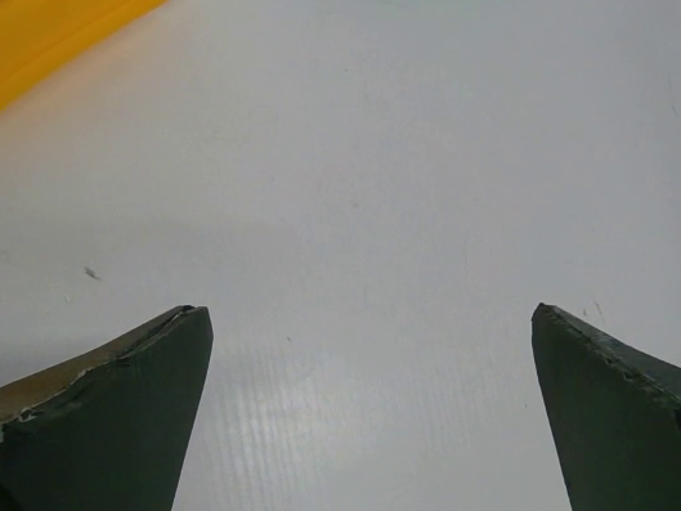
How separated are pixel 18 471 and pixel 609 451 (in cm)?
9.3

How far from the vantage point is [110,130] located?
247 millimetres

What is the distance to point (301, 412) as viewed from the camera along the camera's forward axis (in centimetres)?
25.4

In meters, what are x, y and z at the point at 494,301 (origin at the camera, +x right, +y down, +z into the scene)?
(0.093, 0.028, 0.329)

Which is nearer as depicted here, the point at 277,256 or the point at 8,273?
the point at 8,273

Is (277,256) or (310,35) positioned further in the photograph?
(310,35)

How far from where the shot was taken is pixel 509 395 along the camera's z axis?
0.316m

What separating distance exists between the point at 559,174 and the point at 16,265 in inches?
13.25

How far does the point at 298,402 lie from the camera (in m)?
0.255

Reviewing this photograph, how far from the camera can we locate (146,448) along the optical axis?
0.369 ft

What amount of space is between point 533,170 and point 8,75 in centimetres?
30.8

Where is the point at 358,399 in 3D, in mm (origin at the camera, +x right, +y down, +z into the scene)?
(9, 69, 269)

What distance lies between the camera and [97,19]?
0.226 m

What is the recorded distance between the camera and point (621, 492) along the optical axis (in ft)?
0.306

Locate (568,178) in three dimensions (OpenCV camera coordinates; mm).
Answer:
(166, -56, 396)

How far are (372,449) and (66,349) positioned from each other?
0.461ft

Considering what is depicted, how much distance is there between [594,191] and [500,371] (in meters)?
0.177

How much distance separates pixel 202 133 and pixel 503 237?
19.2cm

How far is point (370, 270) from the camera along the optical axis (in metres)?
0.292

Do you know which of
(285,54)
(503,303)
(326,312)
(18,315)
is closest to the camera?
(18,315)

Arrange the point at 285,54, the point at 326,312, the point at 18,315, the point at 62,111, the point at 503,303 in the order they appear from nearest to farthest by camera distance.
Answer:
the point at 18,315, the point at 62,111, the point at 326,312, the point at 285,54, the point at 503,303

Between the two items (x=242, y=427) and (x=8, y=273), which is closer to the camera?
(x=8, y=273)

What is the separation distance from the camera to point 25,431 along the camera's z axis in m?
0.075
